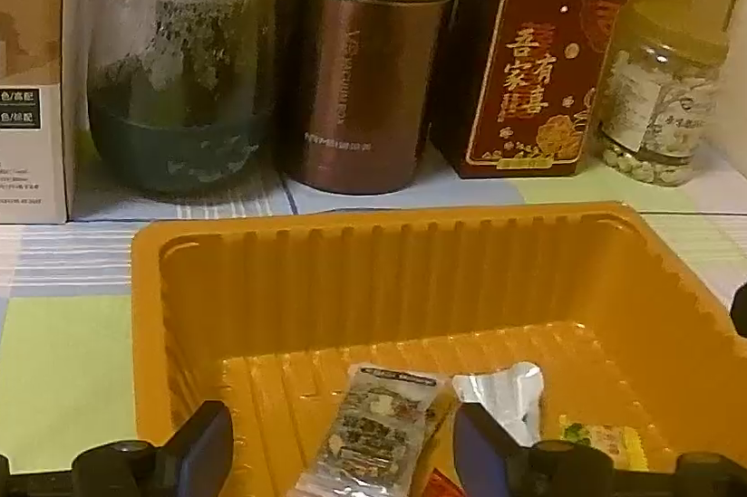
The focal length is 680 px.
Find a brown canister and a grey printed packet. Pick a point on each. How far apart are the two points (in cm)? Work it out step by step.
Brown canister: at (364, 50), depth ≈ 41.7 cm
Grey printed packet: at (373, 448), depth ≈ 26.6 cm
Difference in the image plane ≈ 20.7 cm
Depth difference = 41.7 - 26.6 = 15.1 cm
Straight-line distance = sqrt(difference in the image plane^2 + depth difference^2) = sqrt(20.7^2 + 15.1^2) = 25.6 cm
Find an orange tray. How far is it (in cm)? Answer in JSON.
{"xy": [546, 258], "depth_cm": 35.8}
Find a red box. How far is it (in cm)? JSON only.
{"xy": [546, 77], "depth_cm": 46.8}
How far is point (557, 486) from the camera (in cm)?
8.9
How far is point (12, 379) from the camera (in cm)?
29.0
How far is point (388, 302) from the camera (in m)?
0.341
